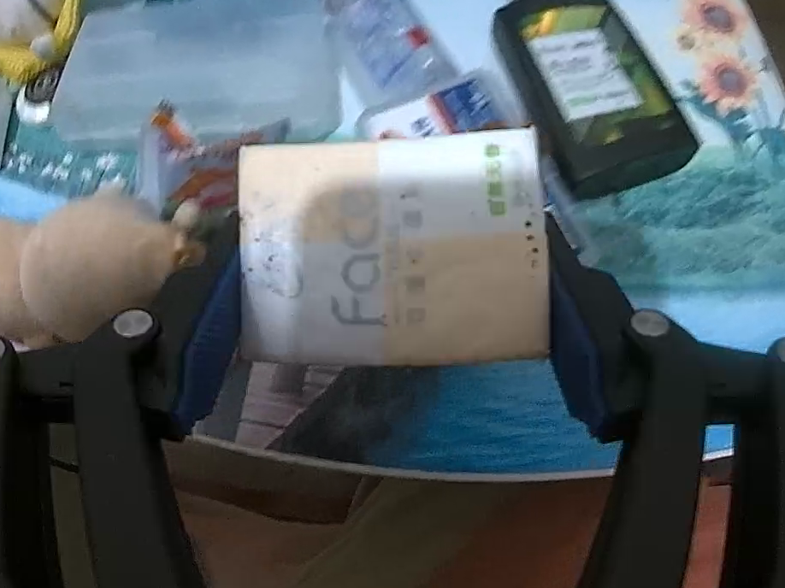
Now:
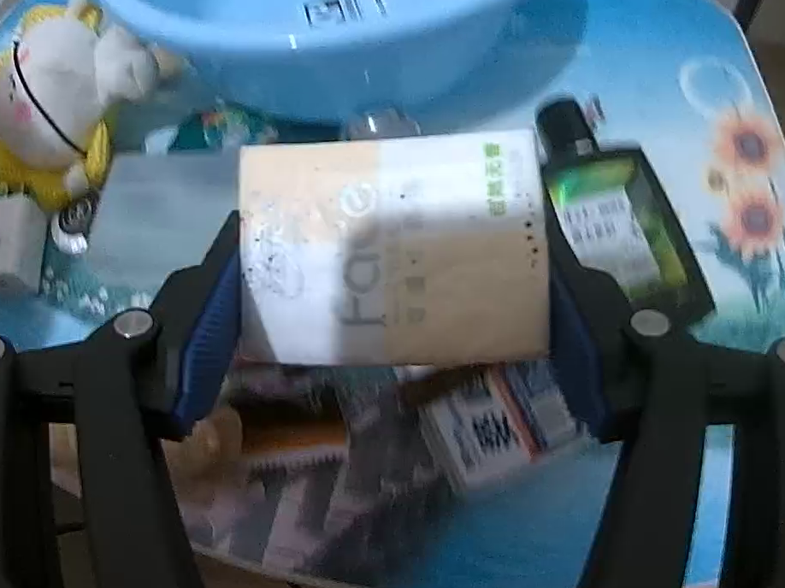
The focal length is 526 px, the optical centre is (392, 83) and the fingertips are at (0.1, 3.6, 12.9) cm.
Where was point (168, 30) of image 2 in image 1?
out of view
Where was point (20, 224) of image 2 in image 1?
out of view
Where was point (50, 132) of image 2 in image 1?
out of view
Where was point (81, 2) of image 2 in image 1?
out of view
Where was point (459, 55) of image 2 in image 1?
out of view
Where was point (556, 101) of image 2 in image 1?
out of view
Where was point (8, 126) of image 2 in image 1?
out of view
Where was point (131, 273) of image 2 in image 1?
[98, 132]
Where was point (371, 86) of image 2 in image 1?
out of view
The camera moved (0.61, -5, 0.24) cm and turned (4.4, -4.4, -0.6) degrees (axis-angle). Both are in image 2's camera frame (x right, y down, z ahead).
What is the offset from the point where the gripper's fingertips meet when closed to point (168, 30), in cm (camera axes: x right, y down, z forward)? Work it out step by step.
Match in image 1: out of view, so can't triangulate
Depth by eye ≈ 17.9 cm
Right of the camera ≈ -8.2 cm
Down from the camera ≈ -1.9 cm
Offset = (right, down, depth) − fingertips = (-8.2, -1.9, 17.9) − (0.1, 3.6, 12.9) = (-8.3, -5.5, 5.0) cm
Would closing now pinch that exact spot? no
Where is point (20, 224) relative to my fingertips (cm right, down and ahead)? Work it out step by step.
Match in image 1: out of view, so can't triangulate
Depth by eye ≈ 20.3 cm
Right of the camera ≈ -18.2 cm
Down from the camera ≈ 6.9 cm
Offset = (right, down, depth) − fingertips = (-18.2, 6.9, 20.3) − (0.1, 3.6, 12.9) = (-18.3, 3.3, 7.4) cm
Would closing now pinch that exact spot? no
